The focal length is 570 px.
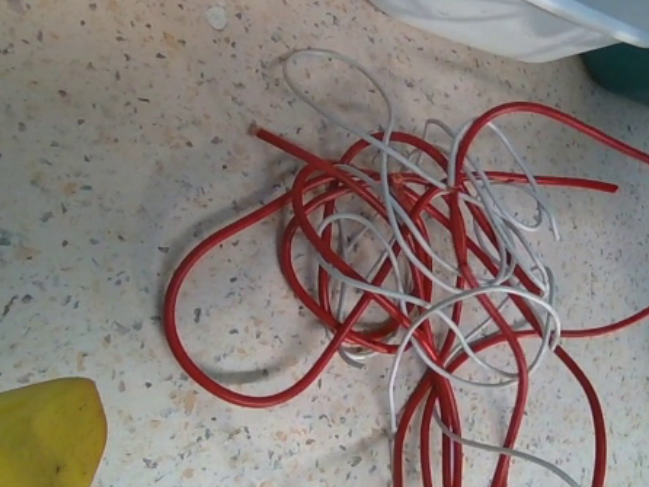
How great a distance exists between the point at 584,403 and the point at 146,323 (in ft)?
0.70

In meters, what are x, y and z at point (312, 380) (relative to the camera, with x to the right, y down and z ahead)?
(-0.004, 0.043, 0.184)

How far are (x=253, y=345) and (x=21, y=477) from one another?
103 mm

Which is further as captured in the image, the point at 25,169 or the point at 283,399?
the point at 283,399

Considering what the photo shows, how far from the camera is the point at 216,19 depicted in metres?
0.18

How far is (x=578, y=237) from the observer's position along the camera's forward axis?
28.0cm

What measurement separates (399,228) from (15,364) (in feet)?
0.38

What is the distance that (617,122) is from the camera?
31.0 cm

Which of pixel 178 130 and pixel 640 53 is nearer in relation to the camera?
pixel 178 130

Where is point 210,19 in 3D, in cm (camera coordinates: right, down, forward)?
(-3.6, -7.2, 18.0)

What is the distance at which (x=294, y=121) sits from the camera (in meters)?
0.19

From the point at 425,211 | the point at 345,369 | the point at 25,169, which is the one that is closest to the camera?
the point at 25,169

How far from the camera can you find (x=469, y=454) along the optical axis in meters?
0.23

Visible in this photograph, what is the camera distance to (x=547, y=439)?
0.26 metres

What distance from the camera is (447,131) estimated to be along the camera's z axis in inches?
9.14

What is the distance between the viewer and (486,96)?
0.25m

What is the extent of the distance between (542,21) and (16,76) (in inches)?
6.45

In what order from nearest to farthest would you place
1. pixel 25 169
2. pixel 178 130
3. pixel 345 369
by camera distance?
pixel 25 169
pixel 178 130
pixel 345 369

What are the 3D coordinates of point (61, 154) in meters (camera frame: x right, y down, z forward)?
(-0.070, -0.024, 0.155)

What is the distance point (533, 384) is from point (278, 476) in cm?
12.9

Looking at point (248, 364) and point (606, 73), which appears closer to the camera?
point (248, 364)

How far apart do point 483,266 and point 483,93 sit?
79mm

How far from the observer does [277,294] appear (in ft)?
0.61
